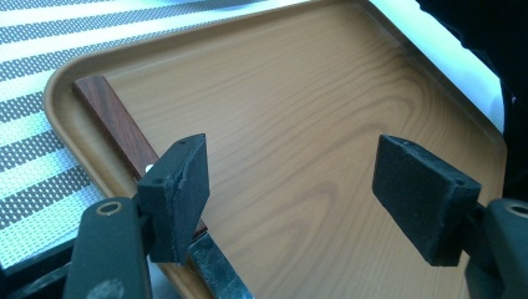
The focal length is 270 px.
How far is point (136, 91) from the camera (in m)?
0.154
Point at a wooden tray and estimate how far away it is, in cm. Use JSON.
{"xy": [299, 79], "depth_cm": 22.5}
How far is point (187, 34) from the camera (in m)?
0.181
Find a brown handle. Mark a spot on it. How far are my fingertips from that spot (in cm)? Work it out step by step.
Where the fingertips would meet: at (288, 154), depth ~ 11.2 cm
Brown handle: at (92, 89), depth ~ 13.5 cm
Ahead = object depth - fingertip depth = 13.5 - 11.2 = 2.3 cm
Right of the fingertips ~ -9.6 cm
Down from the fingertips ~ -3.2 cm
Straight-line distance = sqrt(ahead**2 + right**2 + down**2) = sqrt(2.3**2 + (-9.6)**2 + (-3.2)**2) = 10.4 cm
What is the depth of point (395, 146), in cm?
9.4
